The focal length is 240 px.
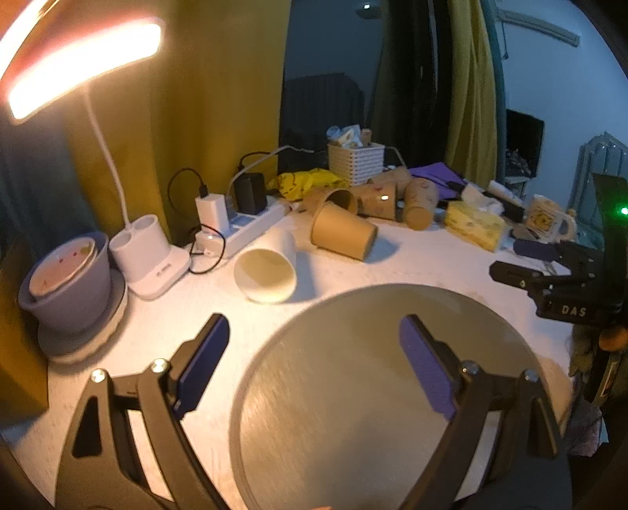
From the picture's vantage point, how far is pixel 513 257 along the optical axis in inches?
12.41

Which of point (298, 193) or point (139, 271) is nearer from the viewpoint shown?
point (139, 271)

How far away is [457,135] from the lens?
83.7 centimetres

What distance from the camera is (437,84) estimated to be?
76.4cm

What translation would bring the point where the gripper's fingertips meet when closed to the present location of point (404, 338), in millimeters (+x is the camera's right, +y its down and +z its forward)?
(46, 7, -22)

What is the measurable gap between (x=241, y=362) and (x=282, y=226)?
0.268m

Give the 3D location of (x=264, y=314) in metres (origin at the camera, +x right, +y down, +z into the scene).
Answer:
(-0.052, 0.065, 0.252)

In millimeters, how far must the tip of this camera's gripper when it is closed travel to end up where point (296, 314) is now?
126

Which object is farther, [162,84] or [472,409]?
[162,84]

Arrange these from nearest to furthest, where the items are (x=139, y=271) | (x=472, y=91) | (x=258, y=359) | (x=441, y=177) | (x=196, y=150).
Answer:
(x=258, y=359)
(x=139, y=271)
(x=196, y=150)
(x=441, y=177)
(x=472, y=91)

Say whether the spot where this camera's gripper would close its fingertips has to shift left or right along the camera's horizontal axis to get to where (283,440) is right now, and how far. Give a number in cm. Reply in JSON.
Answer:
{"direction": "left", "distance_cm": 2.1}

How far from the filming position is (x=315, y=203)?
39.5cm

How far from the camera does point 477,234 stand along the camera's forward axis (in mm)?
344

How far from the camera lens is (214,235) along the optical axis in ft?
1.117

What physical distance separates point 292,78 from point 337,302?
2.460ft

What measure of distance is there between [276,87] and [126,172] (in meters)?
0.275

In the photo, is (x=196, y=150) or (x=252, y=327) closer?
(x=252, y=327)

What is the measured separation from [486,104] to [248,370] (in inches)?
50.68

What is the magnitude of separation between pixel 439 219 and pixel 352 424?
397mm

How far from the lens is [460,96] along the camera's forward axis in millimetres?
727

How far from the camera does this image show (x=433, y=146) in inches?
36.63

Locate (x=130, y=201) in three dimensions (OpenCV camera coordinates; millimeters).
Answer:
(-259, -76, 264)

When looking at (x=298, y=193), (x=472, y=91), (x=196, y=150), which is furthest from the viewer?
(x=472, y=91)

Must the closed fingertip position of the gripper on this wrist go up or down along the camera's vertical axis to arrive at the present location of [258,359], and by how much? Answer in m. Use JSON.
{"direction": "down", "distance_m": 0.062}

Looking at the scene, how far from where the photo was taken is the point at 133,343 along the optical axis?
0.202 metres

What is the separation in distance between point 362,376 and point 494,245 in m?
0.320

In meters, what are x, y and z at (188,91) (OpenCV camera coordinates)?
(-0.183, -0.241, 0.259)
